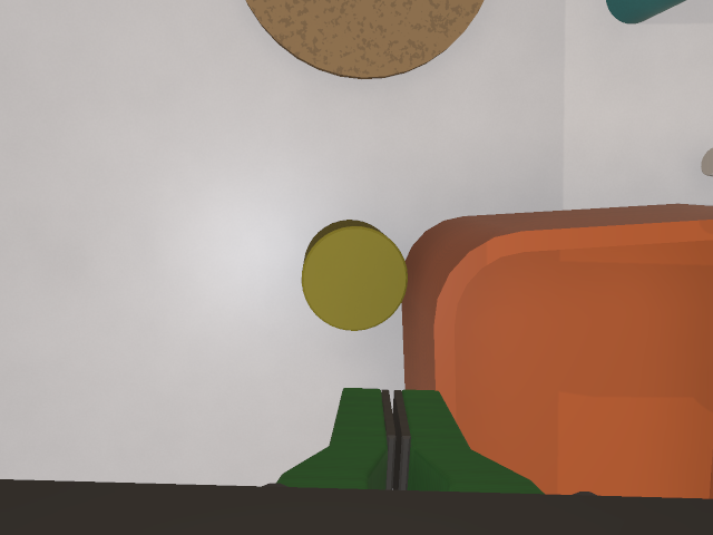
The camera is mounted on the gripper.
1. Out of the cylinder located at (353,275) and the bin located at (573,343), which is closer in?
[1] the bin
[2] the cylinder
2
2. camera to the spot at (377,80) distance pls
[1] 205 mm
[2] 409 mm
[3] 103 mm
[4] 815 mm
1
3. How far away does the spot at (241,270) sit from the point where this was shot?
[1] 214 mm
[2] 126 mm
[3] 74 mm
1
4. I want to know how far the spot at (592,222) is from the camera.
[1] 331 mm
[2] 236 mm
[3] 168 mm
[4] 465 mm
3
